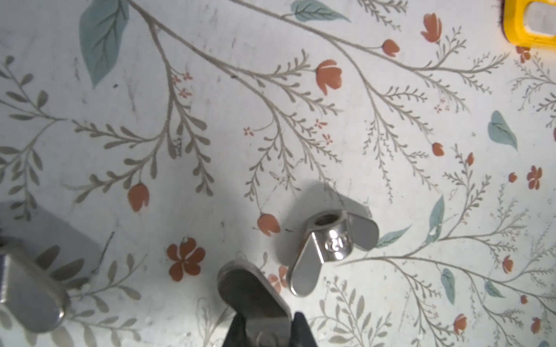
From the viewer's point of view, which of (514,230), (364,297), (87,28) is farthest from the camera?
(514,230)

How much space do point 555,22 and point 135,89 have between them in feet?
0.829

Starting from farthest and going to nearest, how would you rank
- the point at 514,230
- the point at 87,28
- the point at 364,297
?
the point at 514,230 > the point at 364,297 > the point at 87,28

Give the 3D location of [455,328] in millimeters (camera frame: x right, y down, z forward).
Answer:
(111, 91, 166)

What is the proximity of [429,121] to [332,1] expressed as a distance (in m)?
0.083

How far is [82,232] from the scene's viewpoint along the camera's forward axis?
0.316 feet

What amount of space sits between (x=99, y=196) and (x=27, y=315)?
41 millimetres

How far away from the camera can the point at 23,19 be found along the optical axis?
0.295 ft

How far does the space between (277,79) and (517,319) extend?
226 mm

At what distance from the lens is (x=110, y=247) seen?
100mm

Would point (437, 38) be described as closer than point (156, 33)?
No

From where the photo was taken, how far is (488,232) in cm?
17.5

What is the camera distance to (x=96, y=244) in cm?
9.8

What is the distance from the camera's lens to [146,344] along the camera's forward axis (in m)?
0.104

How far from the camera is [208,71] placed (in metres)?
0.112

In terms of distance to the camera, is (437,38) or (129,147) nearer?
(129,147)

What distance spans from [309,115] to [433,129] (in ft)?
0.264

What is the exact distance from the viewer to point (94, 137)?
98mm

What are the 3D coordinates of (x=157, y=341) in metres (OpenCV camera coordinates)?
(-0.051, 0.066, 0.106)

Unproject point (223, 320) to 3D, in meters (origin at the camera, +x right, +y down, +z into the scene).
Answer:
(-0.025, 0.062, 0.115)

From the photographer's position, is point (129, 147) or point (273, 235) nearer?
point (129, 147)

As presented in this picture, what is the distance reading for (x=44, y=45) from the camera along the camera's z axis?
9.2cm

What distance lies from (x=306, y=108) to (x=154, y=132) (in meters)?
0.070
